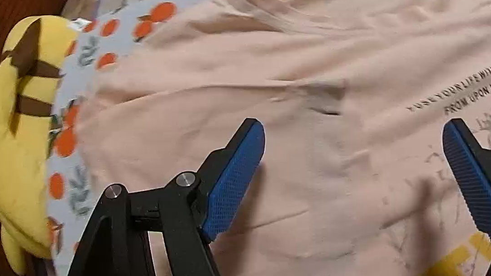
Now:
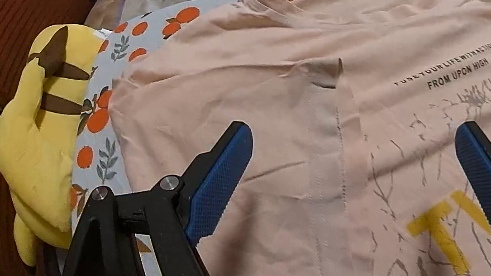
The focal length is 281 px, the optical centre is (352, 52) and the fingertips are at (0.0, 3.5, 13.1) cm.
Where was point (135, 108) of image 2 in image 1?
[102, 135]
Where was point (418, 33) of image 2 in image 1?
[432, 44]
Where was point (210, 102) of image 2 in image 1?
[187, 133]
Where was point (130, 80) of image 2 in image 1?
[97, 98]
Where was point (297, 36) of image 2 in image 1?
[292, 44]
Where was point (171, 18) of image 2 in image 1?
[144, 15]
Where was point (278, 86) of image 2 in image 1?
[270, 113]
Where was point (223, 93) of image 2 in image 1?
[202, 121]
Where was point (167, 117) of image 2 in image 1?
[137, 149]
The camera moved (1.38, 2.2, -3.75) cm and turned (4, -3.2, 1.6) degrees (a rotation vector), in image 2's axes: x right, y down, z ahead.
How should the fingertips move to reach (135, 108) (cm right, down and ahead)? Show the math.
Same point in image 1: (102, 135)
Lens distortion: too large to triangulate
Depth by eye ≈ 15.4 cm
Right of the camera ≈ -15.6 cm
Down from the camera ≈ 4.0 cm
Offset = (right, down, depth) - fingertips = (-15.6, 4.0, 15.4) - (0.0, 3.5, 13.1) = (-15.6, 0.5, 2.3) cm
Would the fingertips close on that exact spot? no
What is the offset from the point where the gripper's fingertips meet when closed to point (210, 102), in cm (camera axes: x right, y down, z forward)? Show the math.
Same point in image 1: (187, 133)
Lens distortion: too large to triangulate
Depth by eye ≈ 16.8 cm
Right of the camera ≈ -9.5 cm
Down from the camera ≈ 3.3 cm
Offset = (right, down, depth) - fingertips = (-9.5, 3.3, 16.8) - (0.0, 3.5, 13.1) = (-9.5, -0.2, 3.7) cm
Would the fingertips close on that exact spot? no
